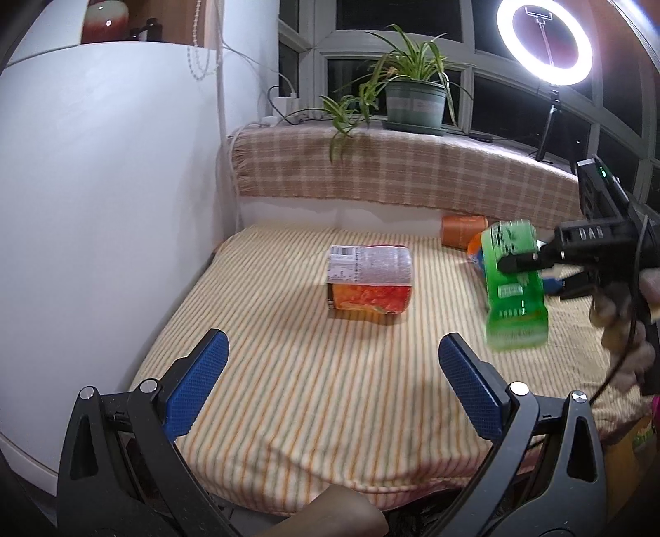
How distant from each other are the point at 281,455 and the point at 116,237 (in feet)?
1.052

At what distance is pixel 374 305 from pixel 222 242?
376 mm

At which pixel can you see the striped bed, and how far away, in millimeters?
[309,393], 228 millimeters

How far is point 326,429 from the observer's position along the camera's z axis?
193mm

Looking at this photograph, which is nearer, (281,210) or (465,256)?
(465,256)

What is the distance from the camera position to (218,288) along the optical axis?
1.175 feet

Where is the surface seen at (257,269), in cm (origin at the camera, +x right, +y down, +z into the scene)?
(-11.7, 0.8, 40.0)

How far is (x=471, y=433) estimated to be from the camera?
177 mm

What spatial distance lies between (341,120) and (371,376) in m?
0.372

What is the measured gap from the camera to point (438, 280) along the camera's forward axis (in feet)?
1.247

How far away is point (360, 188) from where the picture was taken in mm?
455

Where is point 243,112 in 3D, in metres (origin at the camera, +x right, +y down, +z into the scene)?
(-0.198, -0.349, 0.483)

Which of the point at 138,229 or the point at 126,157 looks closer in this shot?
the point at 126,157

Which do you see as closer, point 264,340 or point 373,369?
point 373,369

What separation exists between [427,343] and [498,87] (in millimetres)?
1268

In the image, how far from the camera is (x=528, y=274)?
17.2 cm

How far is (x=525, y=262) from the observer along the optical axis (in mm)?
167

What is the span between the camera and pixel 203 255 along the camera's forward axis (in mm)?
457
